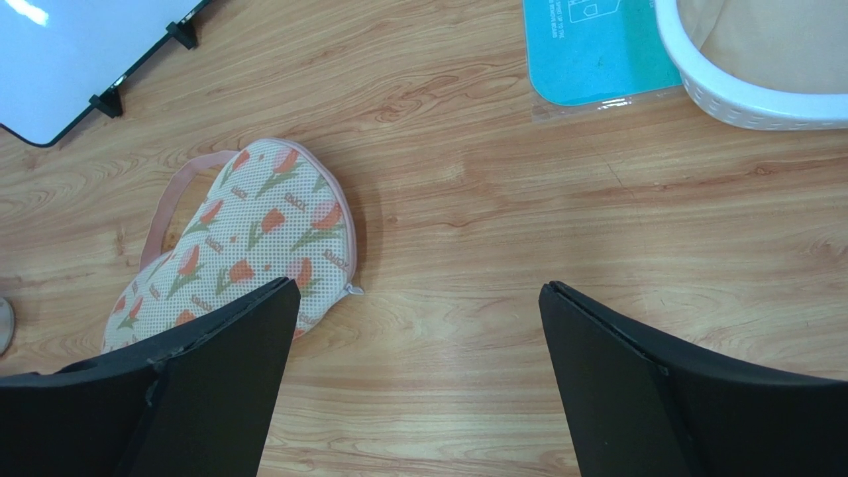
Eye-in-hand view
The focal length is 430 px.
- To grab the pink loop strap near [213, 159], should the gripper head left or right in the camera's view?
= left
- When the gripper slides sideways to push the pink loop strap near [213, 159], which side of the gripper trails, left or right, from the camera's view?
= right
